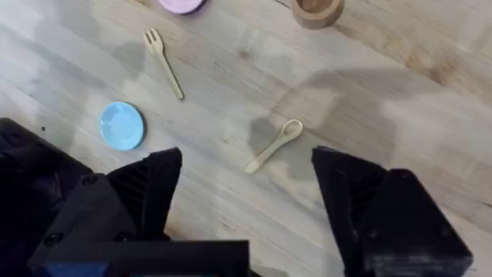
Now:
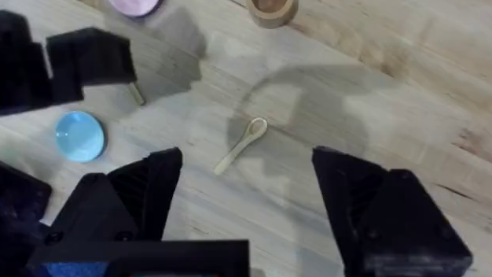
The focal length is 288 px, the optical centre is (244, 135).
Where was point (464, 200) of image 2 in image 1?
out of view
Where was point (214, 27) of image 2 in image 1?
[256, 27]
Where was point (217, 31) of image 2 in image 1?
[259, 30]
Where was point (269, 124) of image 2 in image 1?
[305, 127]
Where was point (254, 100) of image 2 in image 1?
[291, 101]
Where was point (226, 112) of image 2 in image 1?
[262, 112]
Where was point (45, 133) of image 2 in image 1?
[91, 121]
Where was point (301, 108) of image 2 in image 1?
[339, 112]
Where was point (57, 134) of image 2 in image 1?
[102, 123]
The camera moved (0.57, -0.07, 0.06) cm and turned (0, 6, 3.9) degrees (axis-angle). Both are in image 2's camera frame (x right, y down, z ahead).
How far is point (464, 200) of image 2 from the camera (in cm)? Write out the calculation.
In image 1: out of view, so can't triangulate
Depth ≈ 41.3 cm
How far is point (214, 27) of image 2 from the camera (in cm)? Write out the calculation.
In image 1: (256, 27)
Lens distortion: small
Corrected for the turn = (256, 27) rotated by (0, -6, -3.9) degrees = (218, 27)
Parallax in x = 218 − 214 = 4 px, too small to triangulate
Depth ≈ 40.1 cm
